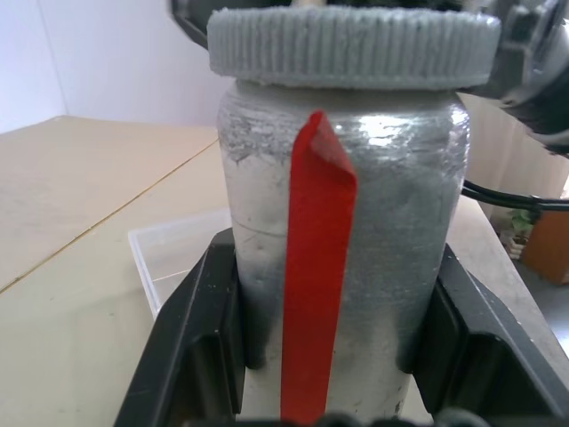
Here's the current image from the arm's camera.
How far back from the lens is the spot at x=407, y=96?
5.5 cm
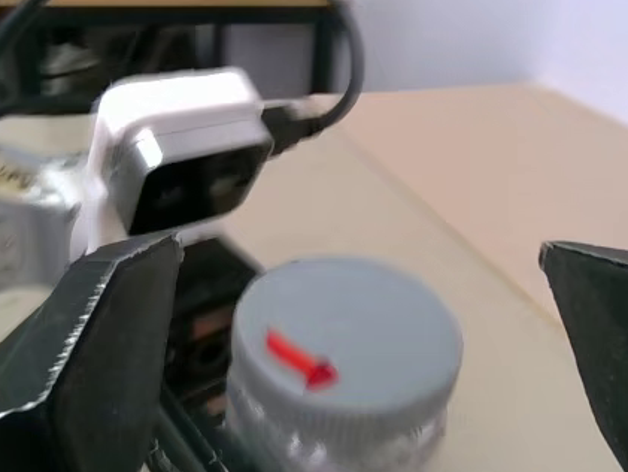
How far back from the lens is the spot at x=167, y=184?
16.8 cm
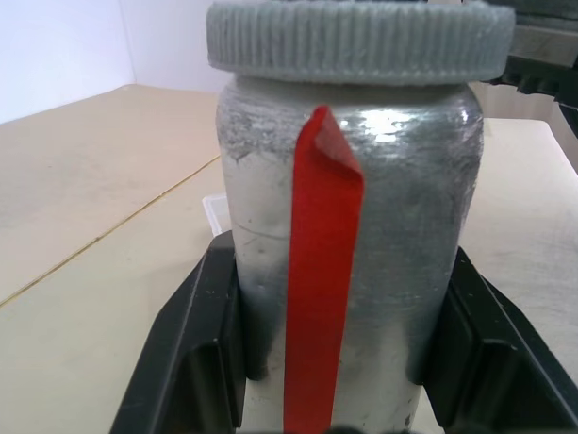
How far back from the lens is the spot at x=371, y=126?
5.4 cm
